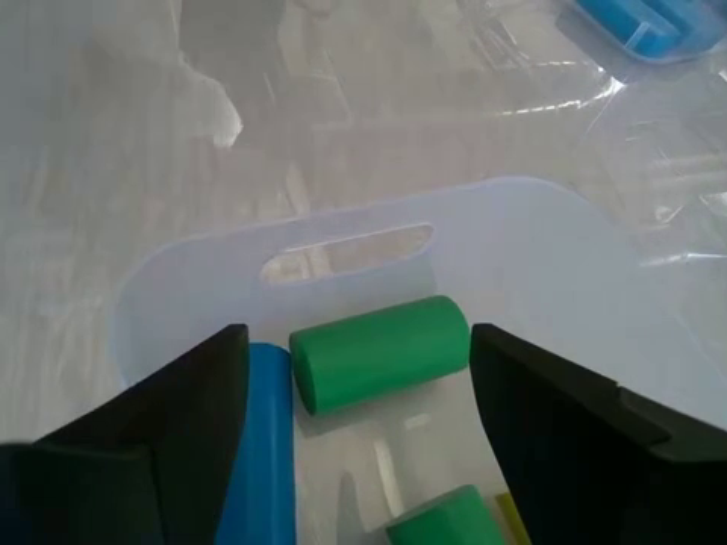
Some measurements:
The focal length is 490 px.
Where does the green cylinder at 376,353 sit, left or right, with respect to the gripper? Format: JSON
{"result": "right"}
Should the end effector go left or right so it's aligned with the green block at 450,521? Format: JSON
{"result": "right"}
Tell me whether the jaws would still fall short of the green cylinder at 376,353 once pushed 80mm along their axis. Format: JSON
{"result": false}
